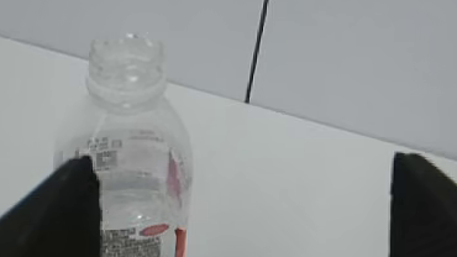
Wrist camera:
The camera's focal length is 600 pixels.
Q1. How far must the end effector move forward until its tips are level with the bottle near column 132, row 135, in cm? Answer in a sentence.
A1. Looking down the gripper's axis, the fingertips are behind the bottle near column 132, row 135 by 11.7 cm.

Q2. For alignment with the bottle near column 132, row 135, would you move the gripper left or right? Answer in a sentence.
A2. The bottle near column 132, row 135 is positioned to the gripper's left.

